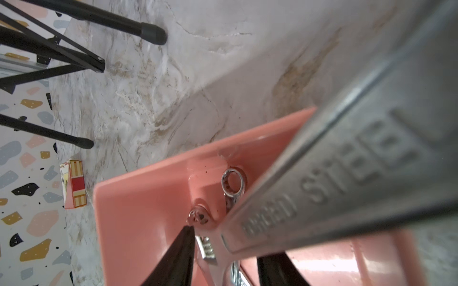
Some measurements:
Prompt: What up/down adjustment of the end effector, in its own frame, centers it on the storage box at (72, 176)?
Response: Down by 12.0 cm

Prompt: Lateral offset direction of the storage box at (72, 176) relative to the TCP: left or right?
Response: Left

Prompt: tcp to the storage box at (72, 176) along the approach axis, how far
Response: 20.3 cm

